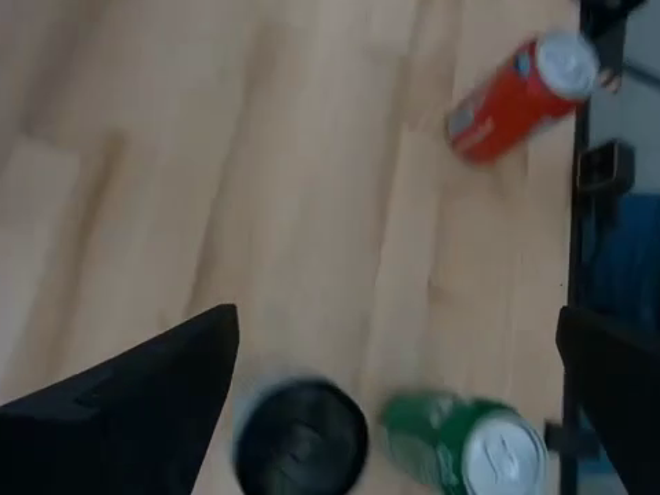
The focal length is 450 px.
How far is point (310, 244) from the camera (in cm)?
35.7
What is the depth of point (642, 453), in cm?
8.0
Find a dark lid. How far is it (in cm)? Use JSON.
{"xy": [301, 444], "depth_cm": 17.9}
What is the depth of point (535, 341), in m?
0.413
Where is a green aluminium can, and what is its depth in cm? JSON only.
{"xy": [457, 440], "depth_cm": 24.3}
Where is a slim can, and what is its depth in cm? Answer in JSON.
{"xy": [543, 83], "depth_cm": 31.3}
